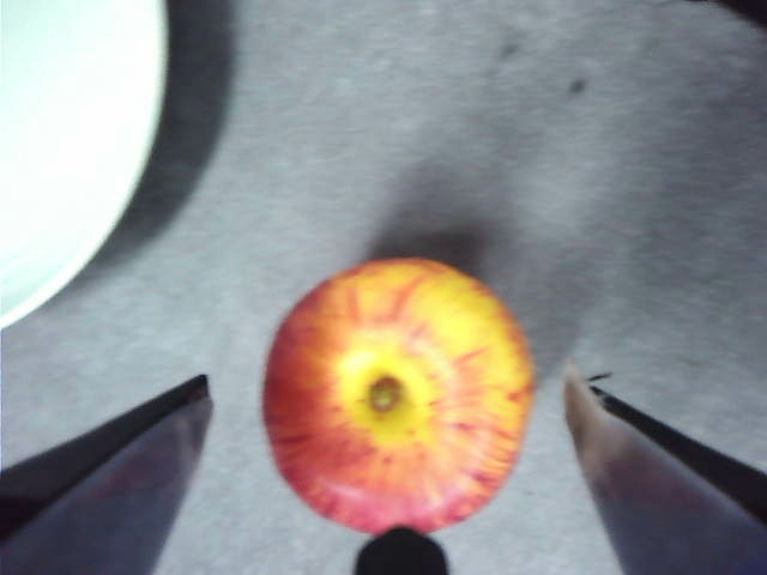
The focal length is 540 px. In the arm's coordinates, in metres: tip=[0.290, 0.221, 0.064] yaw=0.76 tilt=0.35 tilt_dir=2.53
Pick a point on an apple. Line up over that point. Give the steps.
Apple: pixel (398, 388)
Spot straight below the gripper: (392, 390)
Offset right in the picture ≈ 0.002 m
Offset up in the picture ≈ 0.002 m
Picture right, in the arm's axes = (cos(yaw), sin(yaw)) = (cos(0.76), sin(0.76)) = (0.725, 0.689)
Picture up, in the arm's axes = (-sin(yaw), cos(yaw)) = (-0.689, 0.725)
Move = offset right · picture right + offset up · picture up = 0.002 · (0.725, 0.689) + 0.002 · (-0.689, 0.725) = (0.000, 0.003) m
Target = tip + move = (0.290, 0.221) + (0.000, 0.003) = (0.290, 0.224) m
Length of the move = √(0.000² + 0.003²) = 0.003 m
Lined up before moving (within 0.02 m)? 0.003 < 0.02, so yes
